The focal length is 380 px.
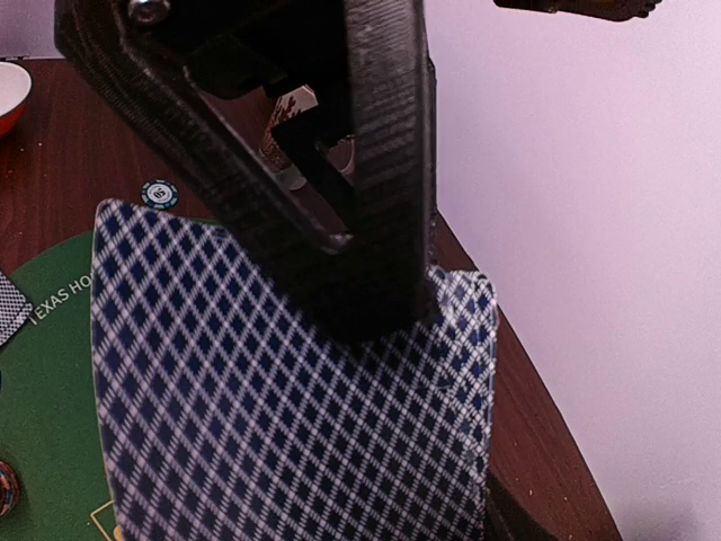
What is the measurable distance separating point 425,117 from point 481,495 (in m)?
0.07

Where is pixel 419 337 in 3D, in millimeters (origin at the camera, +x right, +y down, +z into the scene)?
(10, 13, 71)

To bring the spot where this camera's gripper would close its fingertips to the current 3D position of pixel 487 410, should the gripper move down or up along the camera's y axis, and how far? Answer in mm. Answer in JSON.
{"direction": "up", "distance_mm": 26}

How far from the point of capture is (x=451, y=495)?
6.3 centimetres

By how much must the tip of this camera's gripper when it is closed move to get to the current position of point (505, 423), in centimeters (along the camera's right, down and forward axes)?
(17.8, 14.6, 35.0)

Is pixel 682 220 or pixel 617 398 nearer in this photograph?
pixel 682 220

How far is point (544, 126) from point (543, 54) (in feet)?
0.38

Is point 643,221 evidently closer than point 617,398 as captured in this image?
Yes

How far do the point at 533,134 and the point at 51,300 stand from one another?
625mm

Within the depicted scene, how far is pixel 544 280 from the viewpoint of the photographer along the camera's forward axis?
1.758 feet

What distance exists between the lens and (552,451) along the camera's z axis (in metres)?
0.46

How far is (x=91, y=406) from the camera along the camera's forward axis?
21.8cm

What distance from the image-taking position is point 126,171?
0.35 meters

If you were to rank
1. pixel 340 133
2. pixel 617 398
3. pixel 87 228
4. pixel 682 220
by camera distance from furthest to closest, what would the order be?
1. pixel 617 398
2. pixel 682 220
3. pixel 87 228
4. pixel 340 133

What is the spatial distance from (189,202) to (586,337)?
554 mm

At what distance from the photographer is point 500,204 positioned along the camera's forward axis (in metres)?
0.57

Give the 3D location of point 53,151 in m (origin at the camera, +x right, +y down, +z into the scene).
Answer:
(-0.335, -0.124, 0.302)

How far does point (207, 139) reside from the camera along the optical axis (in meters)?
0.05

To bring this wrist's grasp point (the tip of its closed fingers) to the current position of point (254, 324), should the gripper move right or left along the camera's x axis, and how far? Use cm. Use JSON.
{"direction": "left", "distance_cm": 1.9}

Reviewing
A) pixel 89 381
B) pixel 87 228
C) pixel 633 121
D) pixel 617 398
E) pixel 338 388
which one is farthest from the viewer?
pixel 617 398

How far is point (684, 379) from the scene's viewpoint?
1.269 ft

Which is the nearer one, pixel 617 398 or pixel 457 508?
pixel 457 508

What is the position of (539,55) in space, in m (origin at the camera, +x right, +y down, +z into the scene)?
(0.267, -0.325, 0.485)

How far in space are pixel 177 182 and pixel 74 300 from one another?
17.9cm

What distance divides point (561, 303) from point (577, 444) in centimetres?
23.5

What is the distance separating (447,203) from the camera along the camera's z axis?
64.4 cm

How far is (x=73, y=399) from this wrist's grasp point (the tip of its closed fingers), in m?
0.25
